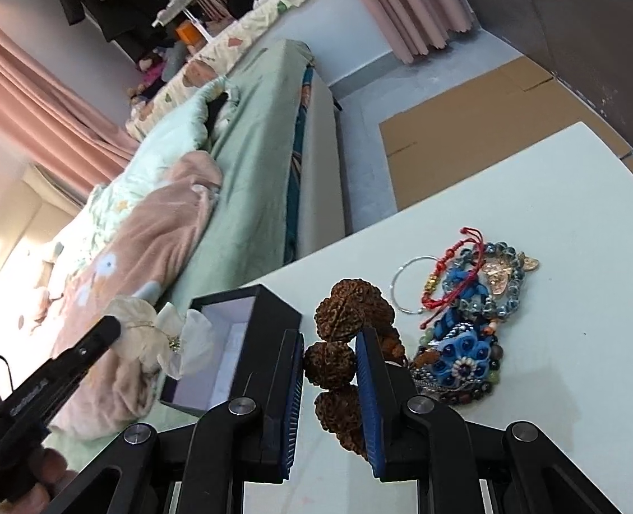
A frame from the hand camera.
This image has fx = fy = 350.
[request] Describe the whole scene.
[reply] A black gripper is closing around a bracelet of large, rough brown beads above a white table, where a pile of colourful bracelets and an open black box can be seen. Another black tool at the left holds a white flower-like ornament. Behind the table are a bed with green and pink bedding, pink curtains and a flat piece of cardboard on the floor.
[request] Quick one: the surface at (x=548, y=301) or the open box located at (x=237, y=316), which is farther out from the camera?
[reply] The open box located at (x=237, y=316), it's more distant.
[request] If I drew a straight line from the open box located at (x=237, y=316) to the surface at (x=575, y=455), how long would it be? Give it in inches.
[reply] About 12.8 inches, straight-line.
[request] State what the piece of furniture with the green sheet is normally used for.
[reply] It is normally used for sleeping or resting.
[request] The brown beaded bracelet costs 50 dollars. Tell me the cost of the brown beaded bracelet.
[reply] 50 dollars
